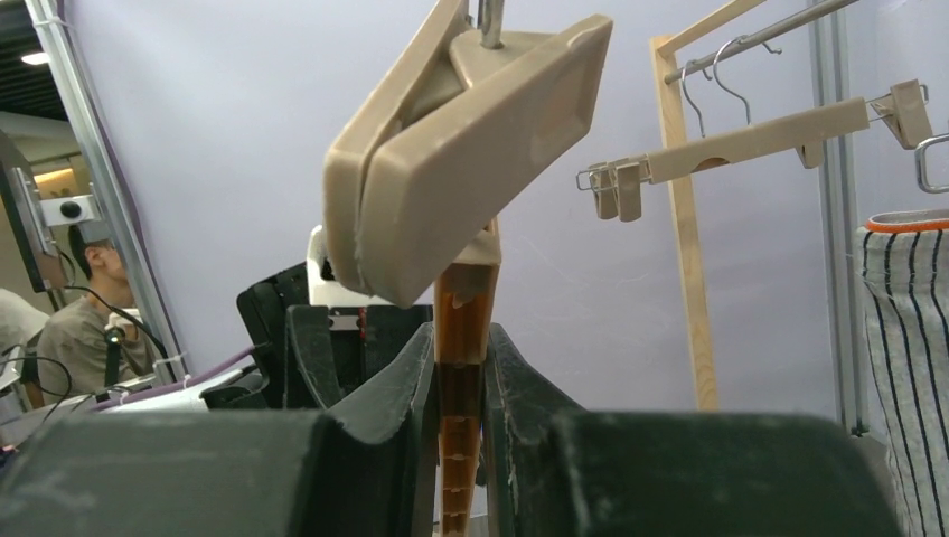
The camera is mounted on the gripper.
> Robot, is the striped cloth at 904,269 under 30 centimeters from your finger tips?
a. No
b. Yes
b
